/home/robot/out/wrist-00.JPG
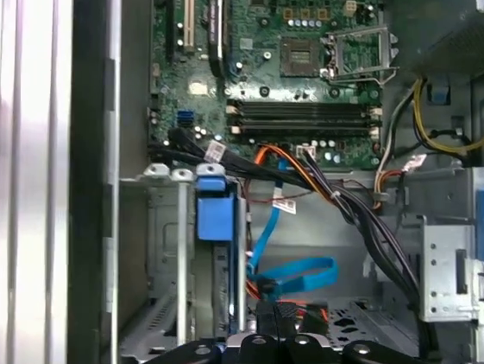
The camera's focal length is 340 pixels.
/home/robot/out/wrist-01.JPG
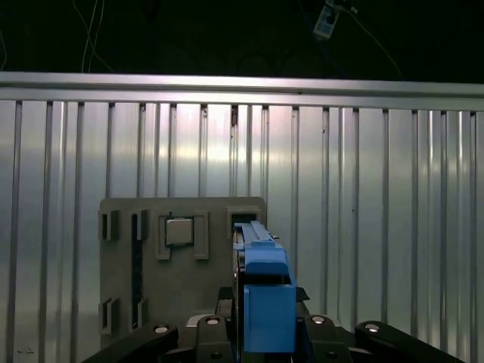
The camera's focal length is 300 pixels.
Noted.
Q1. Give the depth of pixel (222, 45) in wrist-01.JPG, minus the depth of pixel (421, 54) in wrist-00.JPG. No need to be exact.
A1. 933 mm

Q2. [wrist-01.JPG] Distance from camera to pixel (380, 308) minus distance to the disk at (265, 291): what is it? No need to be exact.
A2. about 269 mm

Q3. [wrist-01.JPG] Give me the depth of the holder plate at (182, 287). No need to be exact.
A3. about 375 mm

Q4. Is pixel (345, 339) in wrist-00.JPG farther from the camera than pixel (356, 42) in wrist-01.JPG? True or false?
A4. false

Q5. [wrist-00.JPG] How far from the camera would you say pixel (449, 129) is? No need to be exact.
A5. about 371 mm

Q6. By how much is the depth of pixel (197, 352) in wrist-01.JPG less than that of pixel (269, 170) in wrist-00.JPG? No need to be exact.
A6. 207 mm

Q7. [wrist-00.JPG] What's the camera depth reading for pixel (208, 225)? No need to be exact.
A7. about 217 mm

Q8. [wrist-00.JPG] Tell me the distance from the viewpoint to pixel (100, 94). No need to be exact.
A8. about 204 mm

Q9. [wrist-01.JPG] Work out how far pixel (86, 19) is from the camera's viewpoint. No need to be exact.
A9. about 1226 mm

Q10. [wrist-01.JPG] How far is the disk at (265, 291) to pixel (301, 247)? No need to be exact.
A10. about 280 mm

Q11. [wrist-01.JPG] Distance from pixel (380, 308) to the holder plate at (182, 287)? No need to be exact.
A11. about 258 mm

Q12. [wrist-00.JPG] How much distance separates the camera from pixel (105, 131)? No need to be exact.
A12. about 207 mm

